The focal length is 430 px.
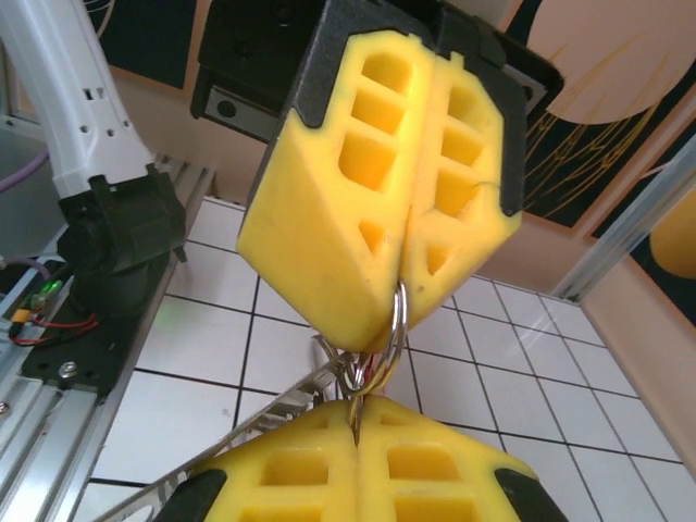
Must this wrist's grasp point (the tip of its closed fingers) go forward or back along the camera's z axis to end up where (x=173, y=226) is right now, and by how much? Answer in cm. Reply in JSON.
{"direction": "forward", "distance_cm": 27.6}

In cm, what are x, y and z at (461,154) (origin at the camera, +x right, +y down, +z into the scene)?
(2.4, -2.3, 9.1)

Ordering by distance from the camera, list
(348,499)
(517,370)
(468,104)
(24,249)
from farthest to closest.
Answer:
1. (517,370)
2. (24,249)
3. (468,104)
4. (348,499)

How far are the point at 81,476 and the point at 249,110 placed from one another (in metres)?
0.32

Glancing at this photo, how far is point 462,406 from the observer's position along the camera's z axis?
507 millimetres

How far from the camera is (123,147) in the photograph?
0.34 metres

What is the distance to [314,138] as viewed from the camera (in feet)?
0.24

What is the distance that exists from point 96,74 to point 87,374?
0.24m

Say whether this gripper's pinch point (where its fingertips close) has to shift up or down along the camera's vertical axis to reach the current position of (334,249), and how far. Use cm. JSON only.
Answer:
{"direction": "up", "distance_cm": 3.7}

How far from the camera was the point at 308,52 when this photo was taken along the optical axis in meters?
0.08

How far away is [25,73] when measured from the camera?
308mm

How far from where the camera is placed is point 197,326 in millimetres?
452

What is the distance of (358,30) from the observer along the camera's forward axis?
0.09 metres

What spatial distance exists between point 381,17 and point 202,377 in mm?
385

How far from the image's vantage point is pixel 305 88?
0.07 m

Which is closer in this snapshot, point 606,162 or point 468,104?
point 468,104

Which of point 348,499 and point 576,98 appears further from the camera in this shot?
point 576,98

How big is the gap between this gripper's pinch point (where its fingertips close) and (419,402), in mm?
420

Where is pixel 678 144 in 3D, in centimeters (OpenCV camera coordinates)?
(53.9, -19.8, 69.4)

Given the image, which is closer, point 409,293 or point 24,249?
point 409,293

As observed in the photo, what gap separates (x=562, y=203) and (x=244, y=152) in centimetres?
55.5

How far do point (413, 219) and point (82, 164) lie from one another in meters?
0.33

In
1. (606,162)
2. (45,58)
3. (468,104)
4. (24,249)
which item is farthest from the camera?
(606,162)

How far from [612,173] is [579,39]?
0.796ft

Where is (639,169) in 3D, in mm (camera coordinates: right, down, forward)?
(496, -163, 721)

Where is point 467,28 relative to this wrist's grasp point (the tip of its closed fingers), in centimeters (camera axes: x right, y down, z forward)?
(2.7, -9.2, 1.1)

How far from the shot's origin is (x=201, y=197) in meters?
0.62
